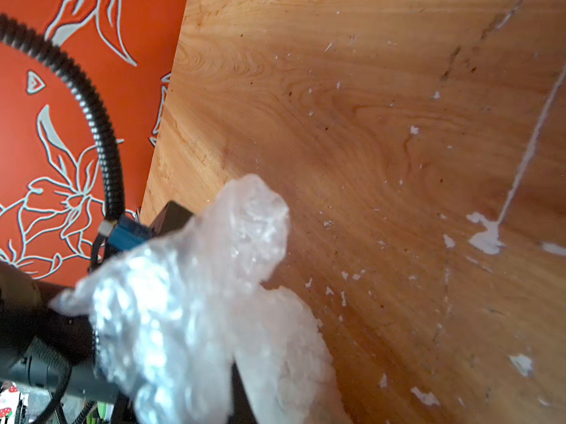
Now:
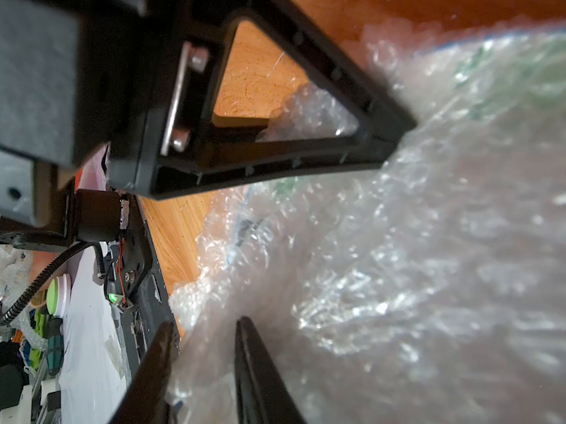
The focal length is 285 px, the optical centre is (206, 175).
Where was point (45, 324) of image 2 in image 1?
out of view
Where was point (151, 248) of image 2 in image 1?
hidden
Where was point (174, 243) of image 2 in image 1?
hidden
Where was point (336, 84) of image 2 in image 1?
moved
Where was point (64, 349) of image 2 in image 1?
out of view
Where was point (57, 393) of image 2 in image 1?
out of view
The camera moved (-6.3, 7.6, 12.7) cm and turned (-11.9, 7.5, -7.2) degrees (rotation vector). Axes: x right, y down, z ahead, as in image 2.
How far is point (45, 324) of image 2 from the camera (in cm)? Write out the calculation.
In image 1: out of view, so can't triangulate
Estimated depth ≈ 69.2 cm
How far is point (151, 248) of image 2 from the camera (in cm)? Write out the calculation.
In image 1: hidden, so can't triangulate
Estimated depth ≈ 32.9 cm
